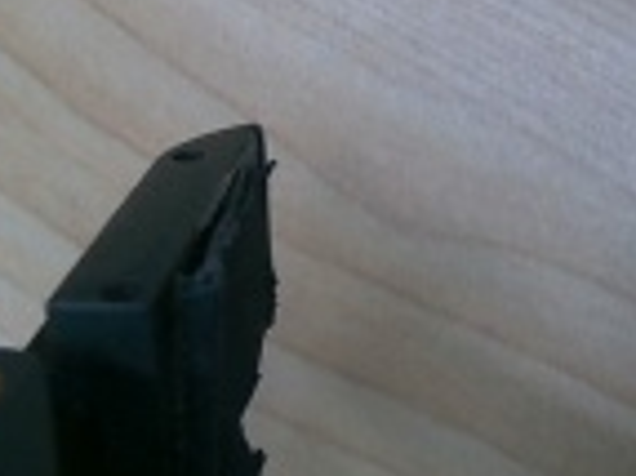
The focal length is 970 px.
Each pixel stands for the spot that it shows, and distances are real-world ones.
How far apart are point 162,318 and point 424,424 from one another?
0.180ft

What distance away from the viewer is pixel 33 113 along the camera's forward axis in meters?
0.134

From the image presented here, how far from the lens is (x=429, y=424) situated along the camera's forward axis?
117mm

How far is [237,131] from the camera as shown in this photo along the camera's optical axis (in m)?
0.097

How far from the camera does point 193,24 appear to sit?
13.4 cm

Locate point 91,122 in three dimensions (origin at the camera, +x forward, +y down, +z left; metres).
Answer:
(0.133, -0.016, 0.030)

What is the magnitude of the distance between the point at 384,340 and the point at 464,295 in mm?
11

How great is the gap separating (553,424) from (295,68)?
5.6 cm

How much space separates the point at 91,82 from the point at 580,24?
0.219 feet

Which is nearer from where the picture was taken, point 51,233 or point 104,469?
point 104,469

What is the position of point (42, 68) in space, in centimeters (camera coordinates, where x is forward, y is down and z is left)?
(13.6, -2.3, 3.7)

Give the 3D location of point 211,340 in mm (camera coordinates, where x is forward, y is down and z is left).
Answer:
(74, 7, 8)

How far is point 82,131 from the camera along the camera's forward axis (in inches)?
5.21

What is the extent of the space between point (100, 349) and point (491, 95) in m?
0.072

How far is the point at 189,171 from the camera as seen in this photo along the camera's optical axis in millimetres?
88

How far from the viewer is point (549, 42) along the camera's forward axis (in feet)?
0.412

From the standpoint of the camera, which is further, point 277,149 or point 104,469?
point 277,149

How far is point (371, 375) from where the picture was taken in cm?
11.9

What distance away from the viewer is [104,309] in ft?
0.225

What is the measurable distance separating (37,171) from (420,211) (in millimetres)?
50
